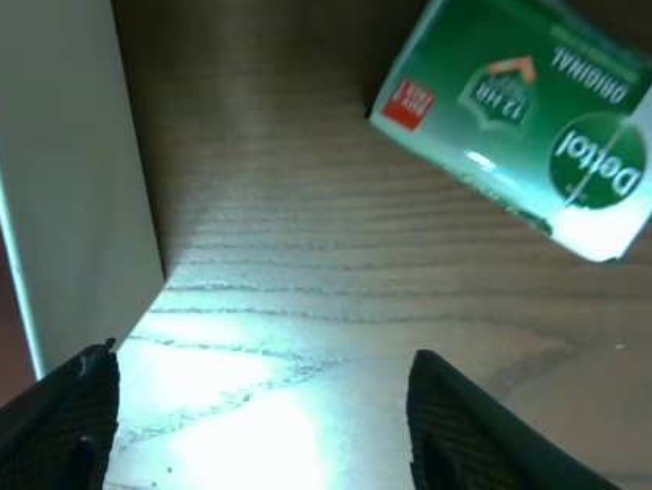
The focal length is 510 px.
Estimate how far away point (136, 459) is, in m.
0.20
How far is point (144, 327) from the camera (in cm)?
19.0
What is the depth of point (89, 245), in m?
0.13
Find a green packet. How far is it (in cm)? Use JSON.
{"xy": [540, 109], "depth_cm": 14.2}
